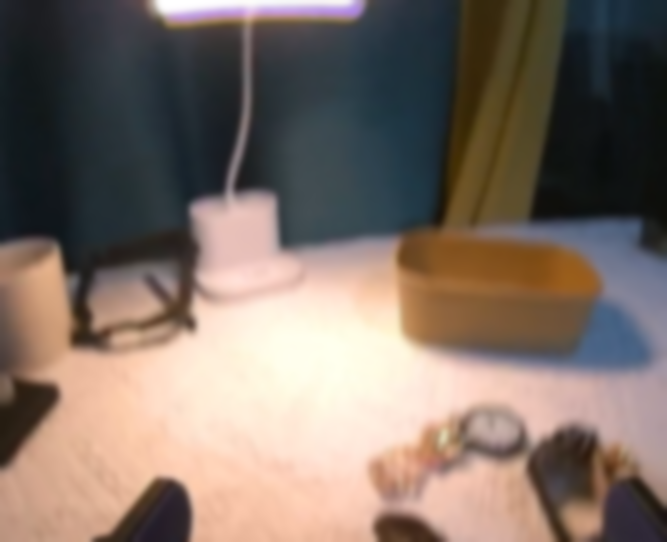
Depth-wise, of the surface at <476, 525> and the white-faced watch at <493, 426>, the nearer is the surface at <476, 525>.
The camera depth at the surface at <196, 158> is 511 mm.
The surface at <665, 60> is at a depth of 1030 mm.
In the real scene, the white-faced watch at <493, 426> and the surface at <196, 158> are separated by 405 mm, point to point.
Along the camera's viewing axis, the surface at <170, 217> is 522 mm out.
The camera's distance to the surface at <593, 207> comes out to 1116 mm.
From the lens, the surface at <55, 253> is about 342 mm away.
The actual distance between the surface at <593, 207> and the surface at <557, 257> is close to 845 mm.
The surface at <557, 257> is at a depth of 417 mm.
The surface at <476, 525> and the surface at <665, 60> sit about 1366 mm from each other.
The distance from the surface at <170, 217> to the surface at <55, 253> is 189 mm.
